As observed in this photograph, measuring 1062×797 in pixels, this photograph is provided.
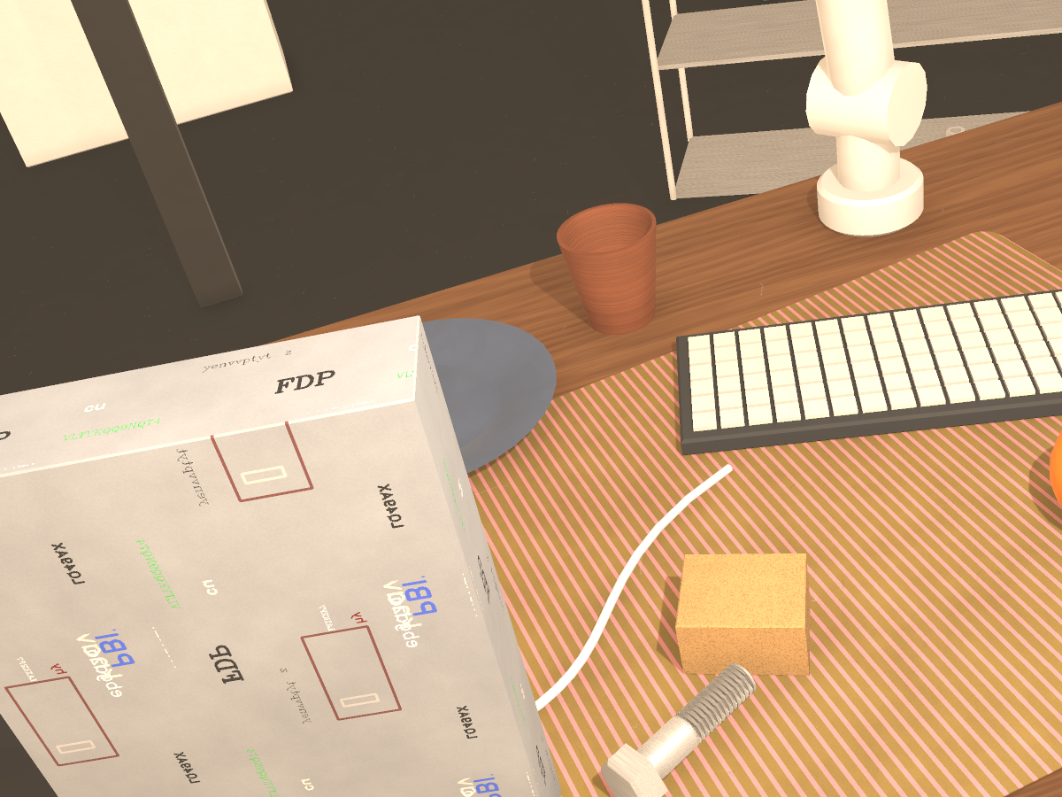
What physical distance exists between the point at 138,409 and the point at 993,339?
0.619m

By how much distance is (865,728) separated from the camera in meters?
0.649

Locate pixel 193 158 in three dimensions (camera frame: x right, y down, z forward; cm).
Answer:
(-85.8, -60.9, 313.0)

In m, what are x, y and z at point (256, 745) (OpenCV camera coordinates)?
(-0.121, 0.152, 0.540)

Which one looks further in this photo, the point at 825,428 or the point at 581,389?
the point at 581,389

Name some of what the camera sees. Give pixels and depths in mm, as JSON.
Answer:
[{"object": "box", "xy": [744, 614], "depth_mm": 675}, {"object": "keyboard", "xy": [872, 374], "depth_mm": 858}]

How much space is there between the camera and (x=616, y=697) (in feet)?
2.290

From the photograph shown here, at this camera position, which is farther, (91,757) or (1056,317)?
(1056,317)

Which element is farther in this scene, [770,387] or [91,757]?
[770,387]

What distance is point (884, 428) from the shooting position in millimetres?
826

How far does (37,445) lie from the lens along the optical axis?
1.501 feet

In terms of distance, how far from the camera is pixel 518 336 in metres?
0.985

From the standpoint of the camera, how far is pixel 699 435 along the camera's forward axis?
2.777 feet

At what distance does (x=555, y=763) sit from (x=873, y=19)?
23.64 inches

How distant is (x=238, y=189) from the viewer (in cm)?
292.5

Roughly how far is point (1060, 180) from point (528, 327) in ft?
1.539

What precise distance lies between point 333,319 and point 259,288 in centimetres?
24.6

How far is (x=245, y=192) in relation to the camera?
2.900 meters
